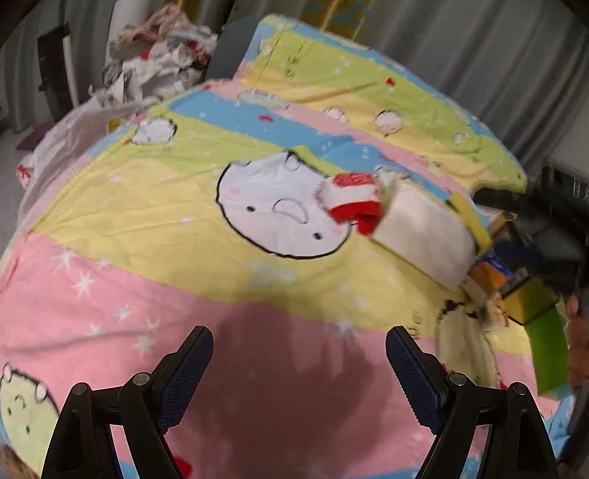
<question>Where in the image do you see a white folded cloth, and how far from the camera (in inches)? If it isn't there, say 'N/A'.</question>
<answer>(426, 236), 8.8 inches</answer>
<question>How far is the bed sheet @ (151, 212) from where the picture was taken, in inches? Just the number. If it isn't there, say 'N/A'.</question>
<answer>7.1</answer>
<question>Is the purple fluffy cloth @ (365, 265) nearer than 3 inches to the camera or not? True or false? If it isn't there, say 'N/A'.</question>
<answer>N/A</answer>
